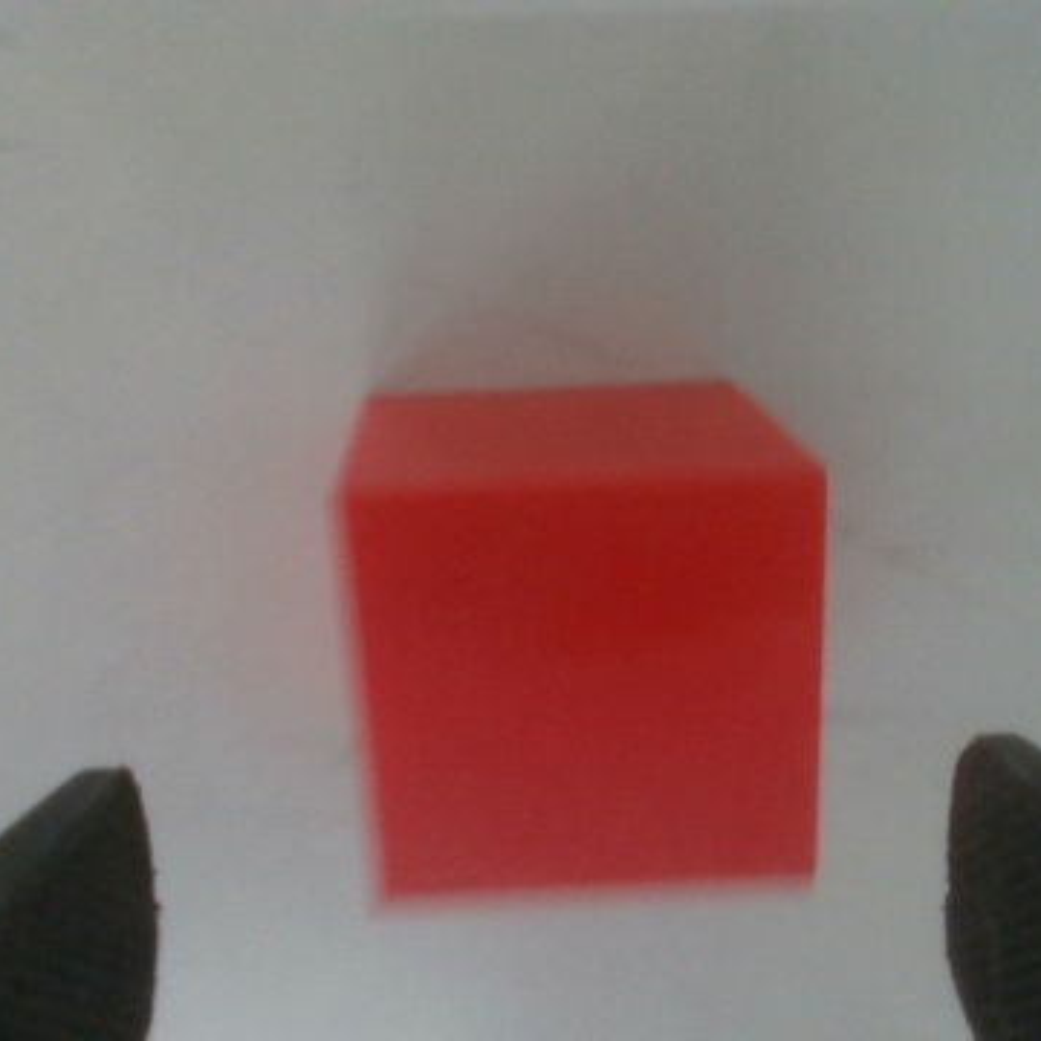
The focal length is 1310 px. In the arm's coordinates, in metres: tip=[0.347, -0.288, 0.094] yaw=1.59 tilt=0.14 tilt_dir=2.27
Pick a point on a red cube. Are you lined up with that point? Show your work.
Red cube: at (585, 524)
Spot straight below the gripper: (540, 760)
Error right in the picture ≈ 0.005 m
Error up in the picture ≈ 0.026 m
Picture right, in the arm's axes = (cos(yaw), sin(yaw)) = (cos(1.59), sin(1.59)) = (-0.019, 1.000)
Picture up, in the arm's axes = (-sin(yaw), cos(yaw)) = (-1.000, -0.019)
Move = error right × picture right + error up × picture up = 0.005 × (-0.019, 1.000) + 0.026 × (-1.000, -0.019) = (-0.026, 0.005) m
Target = tip + move = (0.347, -0.288) + (-0.026, 0.005) = (0.321, -0.283) m
Distance to move = √((-0.026)² + 0.005²) = 0.026 m
Lined up (within 0.02 m)? 0.026 ≥ 0.02, so no
